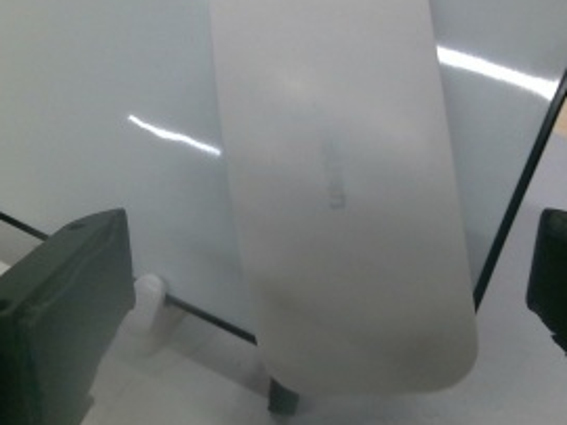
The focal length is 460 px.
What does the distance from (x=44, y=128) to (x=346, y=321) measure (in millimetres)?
137

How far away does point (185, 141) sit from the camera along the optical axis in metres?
0.161

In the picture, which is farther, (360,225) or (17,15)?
(17,15)

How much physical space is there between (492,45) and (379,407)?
135 millimetres

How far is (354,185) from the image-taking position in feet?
0.416

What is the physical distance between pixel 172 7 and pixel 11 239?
13.1 centimetres

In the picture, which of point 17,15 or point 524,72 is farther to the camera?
point 17,15

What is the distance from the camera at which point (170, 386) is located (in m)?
0.174

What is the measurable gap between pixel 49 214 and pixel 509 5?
17.7 centimetres

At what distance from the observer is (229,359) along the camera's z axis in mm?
183

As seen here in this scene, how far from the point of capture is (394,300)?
4.96 inches

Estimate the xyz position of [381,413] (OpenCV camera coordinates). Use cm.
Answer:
(3.8, 7.7, 17.5)

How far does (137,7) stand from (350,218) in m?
0.111

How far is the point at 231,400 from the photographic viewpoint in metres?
0.172

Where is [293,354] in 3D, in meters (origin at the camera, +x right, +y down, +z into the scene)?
(0.003, 0.041, 0.134)

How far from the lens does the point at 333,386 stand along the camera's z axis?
132 millimetres

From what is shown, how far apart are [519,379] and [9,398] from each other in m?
0.192

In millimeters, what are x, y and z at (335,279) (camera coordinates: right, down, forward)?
(15, 19, 129)

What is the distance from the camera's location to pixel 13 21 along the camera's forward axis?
0.179m

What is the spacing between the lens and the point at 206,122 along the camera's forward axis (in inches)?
6.21

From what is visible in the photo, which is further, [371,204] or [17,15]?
[17,15]
